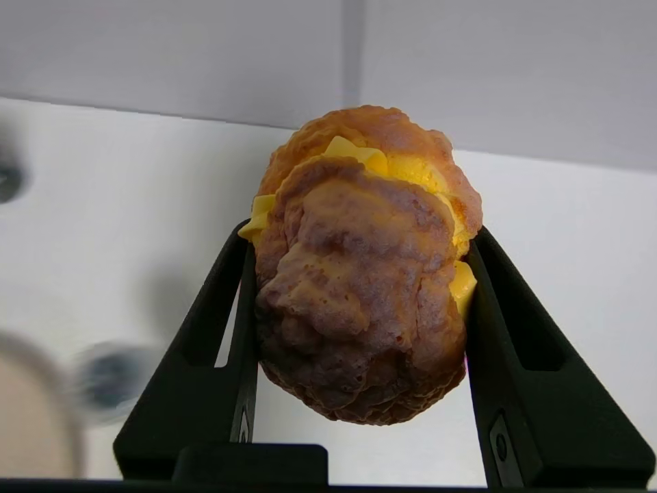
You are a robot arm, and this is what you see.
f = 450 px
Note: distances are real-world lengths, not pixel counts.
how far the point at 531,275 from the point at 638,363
Around 4.0 inches

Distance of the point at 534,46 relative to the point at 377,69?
Around 4.0 inches

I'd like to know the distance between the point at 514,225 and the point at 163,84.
Around 12.7 inches

